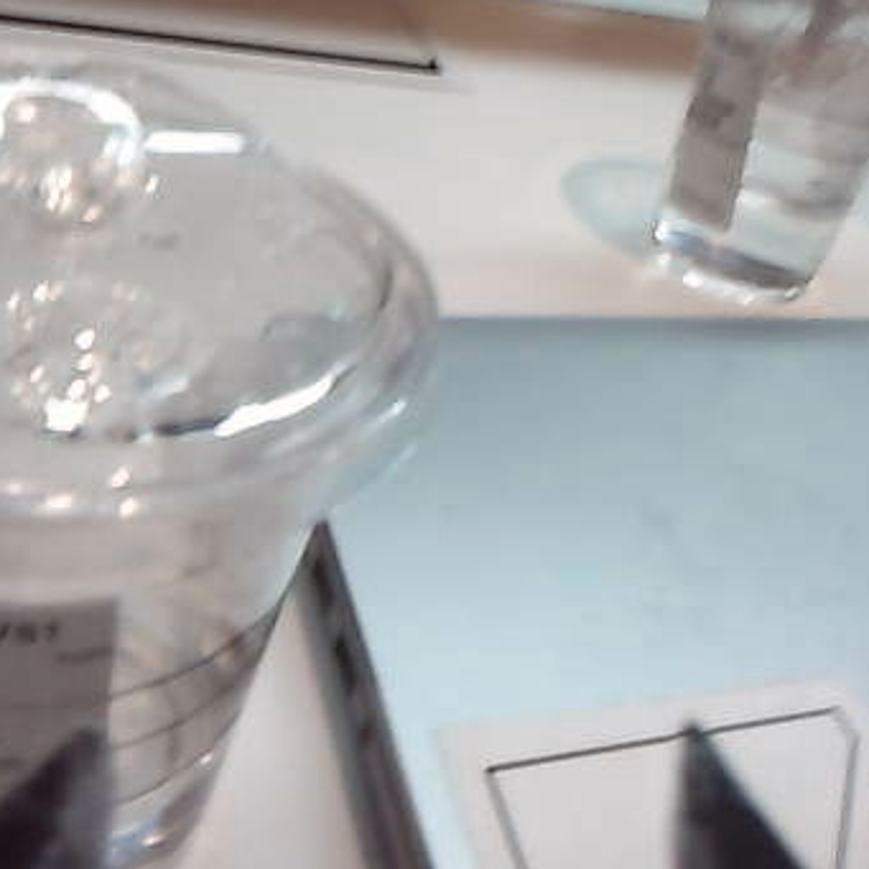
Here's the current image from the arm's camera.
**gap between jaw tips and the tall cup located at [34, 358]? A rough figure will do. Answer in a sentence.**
Measured from the fingertips, the tall cup located at [34, 358] is 0.06 m away.

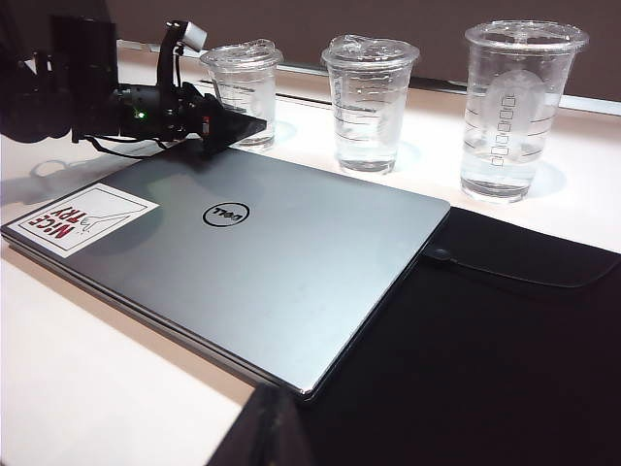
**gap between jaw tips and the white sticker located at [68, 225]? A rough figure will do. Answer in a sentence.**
Measured from the fingertips, the white sticker located at [68, 225] is 0.34 m away.

